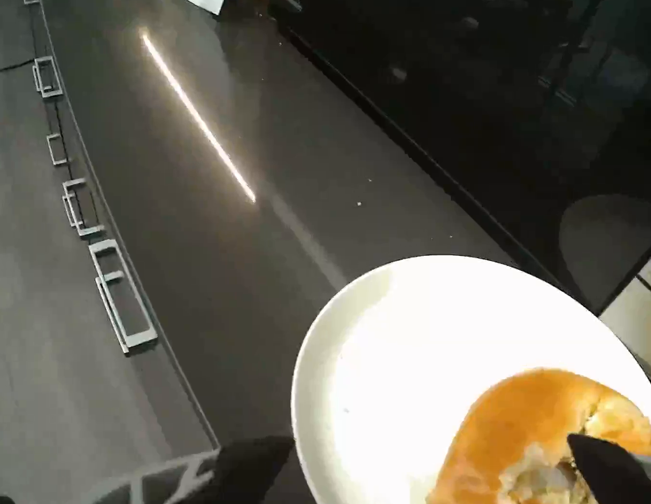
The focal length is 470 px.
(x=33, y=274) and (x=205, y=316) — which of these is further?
(x=33, y=274)

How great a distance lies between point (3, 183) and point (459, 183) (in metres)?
1.727

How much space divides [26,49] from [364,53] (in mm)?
2489

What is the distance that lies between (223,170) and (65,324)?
1123mm

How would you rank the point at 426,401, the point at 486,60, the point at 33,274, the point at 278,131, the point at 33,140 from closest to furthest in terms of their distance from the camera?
the point at 426,401, the point at 486,60, the point at 278,131, the point at 33,274, the point at 33,140

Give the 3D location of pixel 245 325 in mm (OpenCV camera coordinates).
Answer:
(-39, 34, 233)

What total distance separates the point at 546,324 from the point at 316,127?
22.4 centimetres

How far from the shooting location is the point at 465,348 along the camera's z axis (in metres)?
0.232

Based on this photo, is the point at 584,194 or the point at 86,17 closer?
the point at 584,194

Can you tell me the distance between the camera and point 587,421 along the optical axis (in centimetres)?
16.4

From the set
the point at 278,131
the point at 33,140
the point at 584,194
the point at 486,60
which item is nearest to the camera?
the point at 584,194

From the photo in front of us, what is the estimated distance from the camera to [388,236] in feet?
0.958

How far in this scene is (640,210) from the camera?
205 mm

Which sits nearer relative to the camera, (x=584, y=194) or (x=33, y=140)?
(x=584, y=194)

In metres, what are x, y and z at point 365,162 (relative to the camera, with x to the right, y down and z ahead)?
(0.027, -0.066, 0.345)

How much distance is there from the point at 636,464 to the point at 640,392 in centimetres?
16.9

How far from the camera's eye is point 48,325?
1.231 metres

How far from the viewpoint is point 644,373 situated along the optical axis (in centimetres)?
21.6

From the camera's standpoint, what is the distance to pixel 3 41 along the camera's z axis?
90.25 inches

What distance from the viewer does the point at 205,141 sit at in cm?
33.5

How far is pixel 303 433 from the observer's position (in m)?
0.176

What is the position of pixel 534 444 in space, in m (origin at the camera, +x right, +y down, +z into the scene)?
(0.076, 0.071, 0.157)

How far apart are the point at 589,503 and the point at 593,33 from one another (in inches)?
8.37
